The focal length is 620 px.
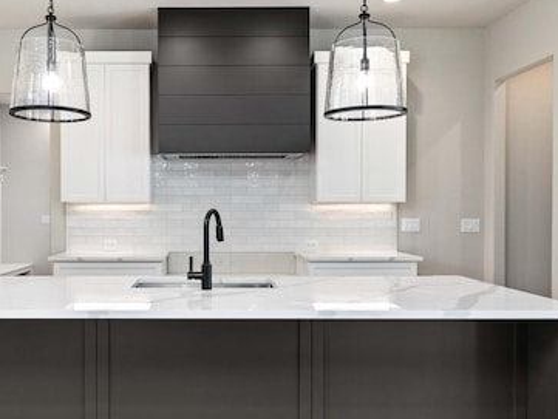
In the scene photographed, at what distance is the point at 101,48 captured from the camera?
5251 mm

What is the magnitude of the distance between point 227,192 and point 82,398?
3200mm

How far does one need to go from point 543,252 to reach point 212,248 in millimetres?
2883

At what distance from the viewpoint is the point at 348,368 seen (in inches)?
99.4

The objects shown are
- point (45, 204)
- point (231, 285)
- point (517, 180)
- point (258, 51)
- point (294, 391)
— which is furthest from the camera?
point (45, 204)

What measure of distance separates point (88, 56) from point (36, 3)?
57 centimetres

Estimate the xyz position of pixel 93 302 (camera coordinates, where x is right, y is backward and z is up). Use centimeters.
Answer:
(-70, -224, -35)

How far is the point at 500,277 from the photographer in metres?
5.58

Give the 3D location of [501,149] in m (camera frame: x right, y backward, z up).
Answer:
(1.88, -5.58, 0.51)

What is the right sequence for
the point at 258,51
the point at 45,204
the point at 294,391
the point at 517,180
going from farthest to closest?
1. the point at 45,204
2. the point at 517,180
3. the point at 258,51
4. the point at 294,391

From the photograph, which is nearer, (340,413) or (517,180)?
(340,413)

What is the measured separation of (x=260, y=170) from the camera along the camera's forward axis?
5.46 meters

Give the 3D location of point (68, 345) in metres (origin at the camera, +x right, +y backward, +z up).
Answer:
(-0.84, -2.36, -0.54)

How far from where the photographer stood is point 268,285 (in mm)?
3133

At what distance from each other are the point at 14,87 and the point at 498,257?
4448 mm

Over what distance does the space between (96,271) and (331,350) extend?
276 cm

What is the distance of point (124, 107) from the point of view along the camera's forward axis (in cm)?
494

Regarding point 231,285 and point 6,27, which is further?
point 6,27

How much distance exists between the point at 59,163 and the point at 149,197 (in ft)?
3.11

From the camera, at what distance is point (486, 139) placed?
5667 millimetres

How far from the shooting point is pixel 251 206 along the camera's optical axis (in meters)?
5.45

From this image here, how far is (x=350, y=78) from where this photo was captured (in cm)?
258

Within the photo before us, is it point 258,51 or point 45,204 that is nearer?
point 258,51
